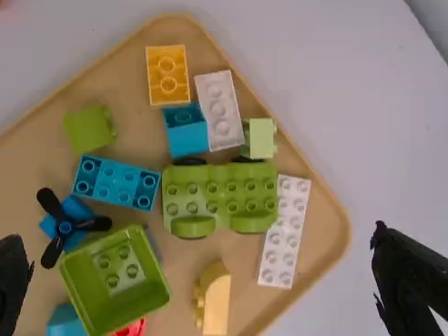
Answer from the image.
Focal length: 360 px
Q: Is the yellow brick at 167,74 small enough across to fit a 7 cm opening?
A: Yep
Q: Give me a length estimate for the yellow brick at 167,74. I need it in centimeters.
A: Around 5.1 cm
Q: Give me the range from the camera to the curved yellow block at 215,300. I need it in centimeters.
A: Around 27.9 cm
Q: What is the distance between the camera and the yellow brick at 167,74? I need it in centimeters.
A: Around 29.0 cm
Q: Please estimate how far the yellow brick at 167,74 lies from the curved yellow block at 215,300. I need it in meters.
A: Around 0.185 m
